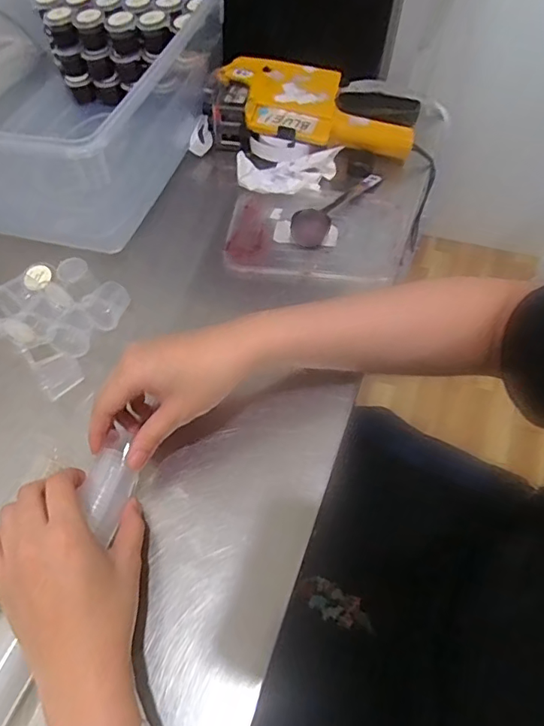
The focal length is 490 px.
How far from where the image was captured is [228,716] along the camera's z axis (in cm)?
29.6

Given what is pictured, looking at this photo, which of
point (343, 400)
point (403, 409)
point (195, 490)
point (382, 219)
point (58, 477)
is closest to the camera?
point (58, 477)

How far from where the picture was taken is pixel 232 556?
34.1 centimetres

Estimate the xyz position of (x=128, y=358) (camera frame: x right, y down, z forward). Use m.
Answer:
(-0.102, -0.002, 0.335)

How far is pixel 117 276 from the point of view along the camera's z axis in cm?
48.6

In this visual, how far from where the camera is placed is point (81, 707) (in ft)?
0.76

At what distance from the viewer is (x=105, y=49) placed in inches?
23.10

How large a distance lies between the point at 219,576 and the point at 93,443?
135 mm

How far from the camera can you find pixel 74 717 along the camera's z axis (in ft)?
0.76

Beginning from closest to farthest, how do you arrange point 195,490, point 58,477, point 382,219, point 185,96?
1. point 58,477
2. point 195,490
3. point 382,219
4. point 185,96

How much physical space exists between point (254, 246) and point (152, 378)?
22.7 centimetres

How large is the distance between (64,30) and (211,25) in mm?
175

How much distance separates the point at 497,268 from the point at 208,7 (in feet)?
3.77

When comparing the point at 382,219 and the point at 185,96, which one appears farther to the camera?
the point at 185,96

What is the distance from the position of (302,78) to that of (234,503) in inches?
19.07

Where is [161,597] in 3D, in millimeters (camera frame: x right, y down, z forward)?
(-79, 170, 333)

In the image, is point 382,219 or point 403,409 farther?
point 403,409

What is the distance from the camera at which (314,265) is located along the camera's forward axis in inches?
19.46

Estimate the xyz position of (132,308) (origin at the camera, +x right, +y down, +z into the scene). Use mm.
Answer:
(-135, -51, 459)

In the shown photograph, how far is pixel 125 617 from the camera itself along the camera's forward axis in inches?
10.59

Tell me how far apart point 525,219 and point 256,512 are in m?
1.28

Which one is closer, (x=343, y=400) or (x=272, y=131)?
(x=343, y=400)

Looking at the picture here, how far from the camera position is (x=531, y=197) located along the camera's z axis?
4.305 feet
